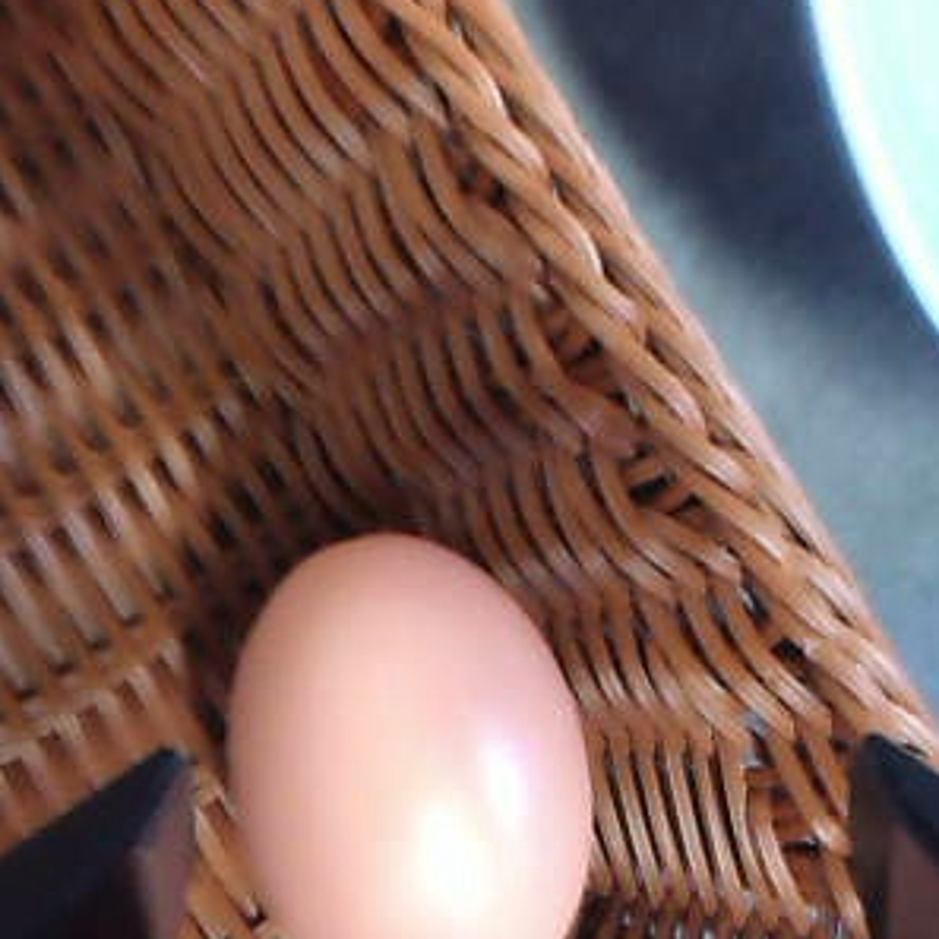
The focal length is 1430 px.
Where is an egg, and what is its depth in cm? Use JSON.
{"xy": [409, 744], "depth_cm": 17.1}
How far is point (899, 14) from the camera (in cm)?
26.2
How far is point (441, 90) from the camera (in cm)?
16.9
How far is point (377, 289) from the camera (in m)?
0.188
